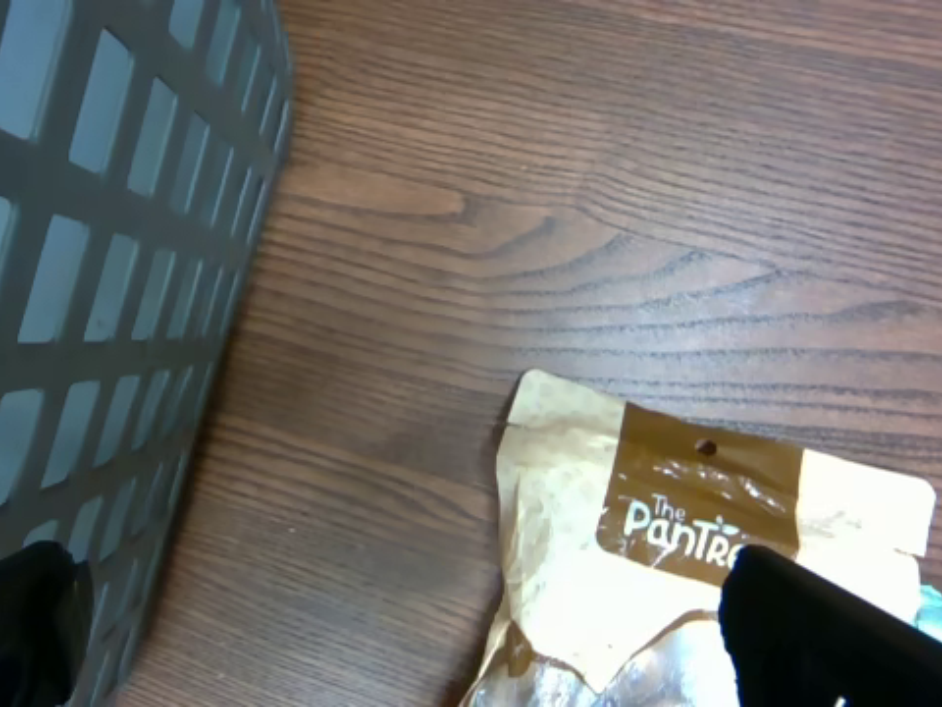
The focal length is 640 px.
The distance separating the grey basket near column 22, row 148 from the fingertips is 3.8 in.
The left/right displacement of the brown snack bag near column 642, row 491 relative to the tool tip is 3.9 in right.
